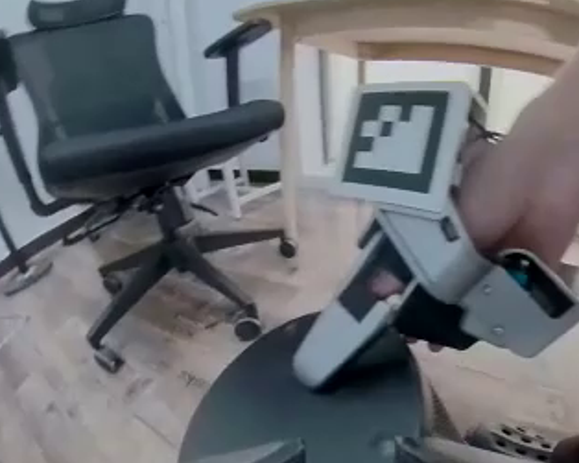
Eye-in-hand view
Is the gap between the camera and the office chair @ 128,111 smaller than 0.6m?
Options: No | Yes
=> No
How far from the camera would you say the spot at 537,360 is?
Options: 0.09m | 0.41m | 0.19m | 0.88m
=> 0.41m
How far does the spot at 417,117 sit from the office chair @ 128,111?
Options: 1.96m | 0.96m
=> 0.96m
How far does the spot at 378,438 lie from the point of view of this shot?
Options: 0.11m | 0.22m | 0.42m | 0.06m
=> 0.11m
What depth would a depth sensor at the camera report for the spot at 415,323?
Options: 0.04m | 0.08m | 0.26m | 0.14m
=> 0.14m
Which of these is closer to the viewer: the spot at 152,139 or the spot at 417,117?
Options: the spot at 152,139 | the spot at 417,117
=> the spot at 417,117
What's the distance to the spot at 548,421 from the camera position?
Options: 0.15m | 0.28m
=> 0.28m
